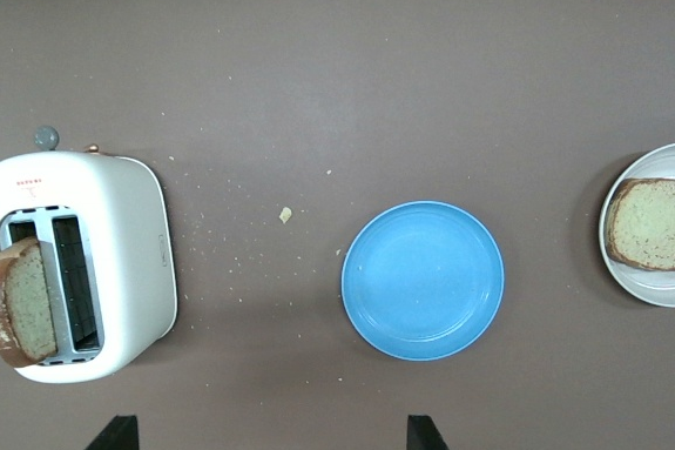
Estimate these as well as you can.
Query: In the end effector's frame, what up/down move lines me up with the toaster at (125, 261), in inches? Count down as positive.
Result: -1.2
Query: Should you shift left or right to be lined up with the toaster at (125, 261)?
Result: left
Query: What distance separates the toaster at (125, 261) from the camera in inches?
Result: 17.2
